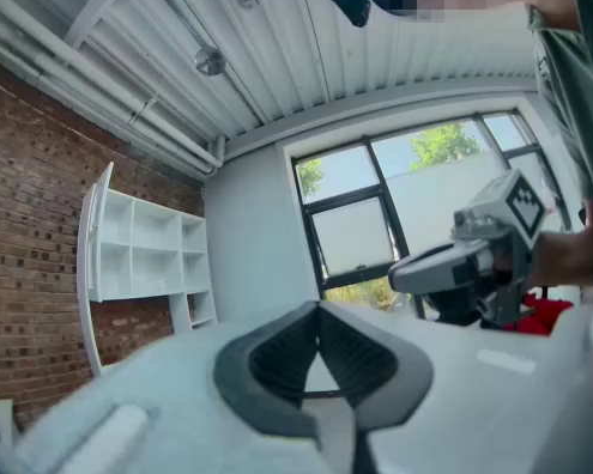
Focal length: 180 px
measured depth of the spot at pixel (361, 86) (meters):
1.46
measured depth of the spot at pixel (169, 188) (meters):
1.63
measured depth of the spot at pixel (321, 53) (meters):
1.07
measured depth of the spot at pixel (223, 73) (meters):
1.13
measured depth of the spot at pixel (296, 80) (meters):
1.31
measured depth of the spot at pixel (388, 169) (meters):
1.84
